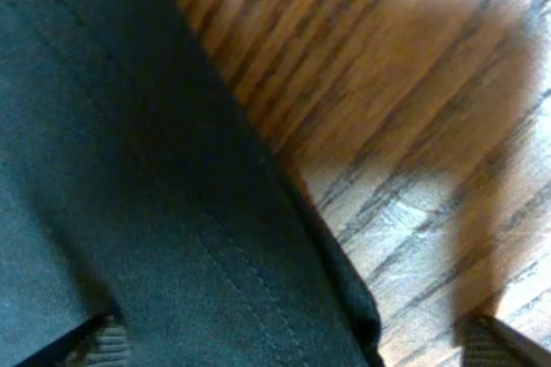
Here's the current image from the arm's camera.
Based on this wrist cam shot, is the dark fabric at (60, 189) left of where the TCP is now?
Yes.
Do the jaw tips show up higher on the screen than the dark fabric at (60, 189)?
No.
